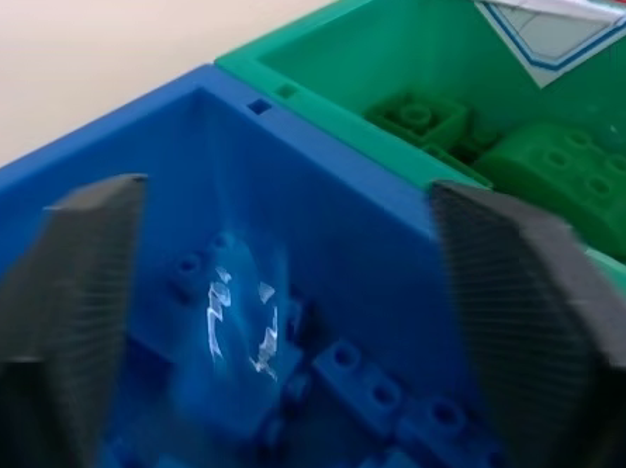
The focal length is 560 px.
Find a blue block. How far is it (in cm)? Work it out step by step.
Pixel: (372, 395)
Edges: (346, 403), (380, 370)
Size in the image = √((380 − 346)² + (403 − 370)²) = 47 px
Physical size ≈ 1.4 cm
Distance from the camera = focal length × physical size ÷ size in the image = 560 × 1.4 ÷ 47 = 16.7 cm
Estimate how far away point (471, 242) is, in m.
0.084
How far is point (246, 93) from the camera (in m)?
0.174
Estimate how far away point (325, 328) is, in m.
0.180
